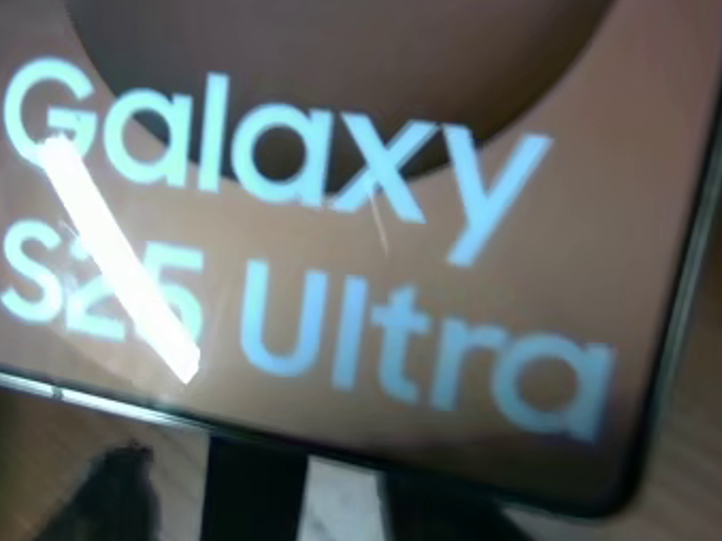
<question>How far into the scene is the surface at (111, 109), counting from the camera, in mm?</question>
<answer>70 mm.</answer>
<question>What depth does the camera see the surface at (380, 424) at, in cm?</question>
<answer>7.2 cm.</answer>
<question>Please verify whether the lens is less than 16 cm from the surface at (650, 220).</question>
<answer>Yes.</answer>
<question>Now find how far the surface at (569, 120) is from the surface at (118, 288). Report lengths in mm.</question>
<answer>48 mm.</answer>
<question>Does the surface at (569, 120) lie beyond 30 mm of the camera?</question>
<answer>Yes.</answer>
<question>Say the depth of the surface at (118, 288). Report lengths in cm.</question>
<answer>7.2 cm.</answer>
